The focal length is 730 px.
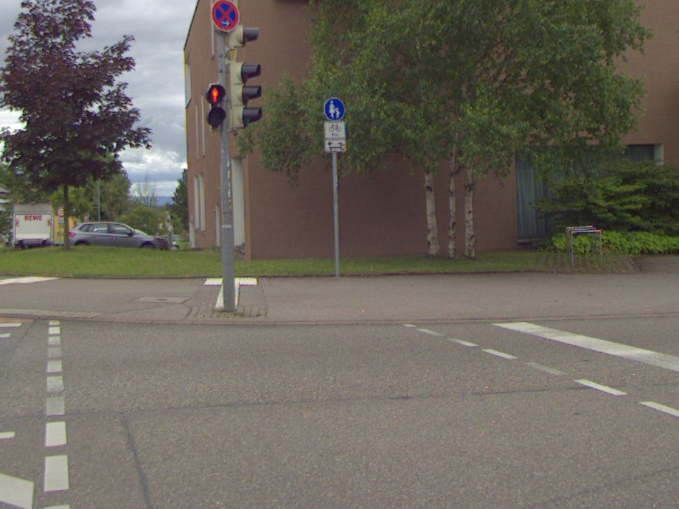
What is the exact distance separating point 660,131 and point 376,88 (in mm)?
11911

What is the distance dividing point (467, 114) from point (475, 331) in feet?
19.4

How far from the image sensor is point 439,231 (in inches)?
800

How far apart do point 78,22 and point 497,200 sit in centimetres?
1318

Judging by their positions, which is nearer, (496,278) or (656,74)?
(496,278)

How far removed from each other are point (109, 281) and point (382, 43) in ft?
22.3

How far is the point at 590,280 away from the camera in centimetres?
1278

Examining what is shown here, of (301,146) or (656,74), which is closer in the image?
(301,146)

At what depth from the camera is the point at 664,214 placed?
771 inches

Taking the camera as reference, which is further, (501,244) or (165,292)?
(501,244)

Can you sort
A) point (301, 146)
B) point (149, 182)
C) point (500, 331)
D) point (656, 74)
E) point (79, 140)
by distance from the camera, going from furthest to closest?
point (149, 182) → point (656, 74) → point (79, 140) → point (301, 146) → point (500, 331)

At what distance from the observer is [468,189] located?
20.5m

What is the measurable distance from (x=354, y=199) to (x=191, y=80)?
1690 cm

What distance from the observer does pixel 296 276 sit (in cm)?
1270

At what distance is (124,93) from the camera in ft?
74.4

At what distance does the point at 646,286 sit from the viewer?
12.1m

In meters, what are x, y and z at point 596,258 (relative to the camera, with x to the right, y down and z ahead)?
(5.39, 0.04, 16.07)

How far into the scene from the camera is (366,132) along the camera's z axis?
1376cm

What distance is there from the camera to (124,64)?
2132 cm

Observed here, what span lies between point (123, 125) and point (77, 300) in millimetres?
11450

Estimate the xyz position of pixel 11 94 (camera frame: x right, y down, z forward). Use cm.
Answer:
(-950, -441, 1991)

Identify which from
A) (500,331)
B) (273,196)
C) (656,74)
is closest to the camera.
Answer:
(500,331)

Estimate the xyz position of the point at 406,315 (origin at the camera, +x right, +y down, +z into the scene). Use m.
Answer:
(0.81, 0.72, 9.26)
